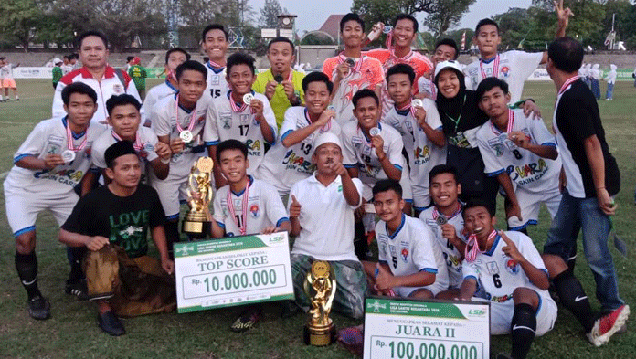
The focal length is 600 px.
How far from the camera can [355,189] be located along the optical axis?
15.4 ft

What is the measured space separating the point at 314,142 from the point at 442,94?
120 cm

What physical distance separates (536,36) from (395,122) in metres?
55.5

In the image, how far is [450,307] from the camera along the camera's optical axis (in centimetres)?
361

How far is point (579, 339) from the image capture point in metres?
4.09

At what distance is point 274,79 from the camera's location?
594 cm

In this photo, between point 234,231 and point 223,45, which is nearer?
point 234,231

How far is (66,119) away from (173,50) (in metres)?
2.94

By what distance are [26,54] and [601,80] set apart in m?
51.0

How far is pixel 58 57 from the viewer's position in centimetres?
5622

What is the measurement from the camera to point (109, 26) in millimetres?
65625

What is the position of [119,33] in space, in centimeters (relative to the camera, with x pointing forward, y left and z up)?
(6694, 2232, 1642)

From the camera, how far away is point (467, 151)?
5.12 m

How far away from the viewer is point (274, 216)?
4676mm

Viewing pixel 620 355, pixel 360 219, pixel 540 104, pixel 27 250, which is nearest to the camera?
pixel 620 355

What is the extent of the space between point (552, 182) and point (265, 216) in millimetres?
2444

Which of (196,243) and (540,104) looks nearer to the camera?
(196,243)

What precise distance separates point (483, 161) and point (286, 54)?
2.16 m

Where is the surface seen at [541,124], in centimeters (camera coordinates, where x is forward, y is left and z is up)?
(481, -180, 44)

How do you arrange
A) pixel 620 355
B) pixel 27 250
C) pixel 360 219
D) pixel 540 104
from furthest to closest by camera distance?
pixel 540 104
pixel 360 219
pixel 27 250
pixel 620 355

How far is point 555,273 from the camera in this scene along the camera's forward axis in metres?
4.20

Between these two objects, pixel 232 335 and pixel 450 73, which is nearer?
pixel 232 335

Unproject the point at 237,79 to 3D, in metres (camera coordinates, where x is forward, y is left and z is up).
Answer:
(5.32, 0.72, 0.90)
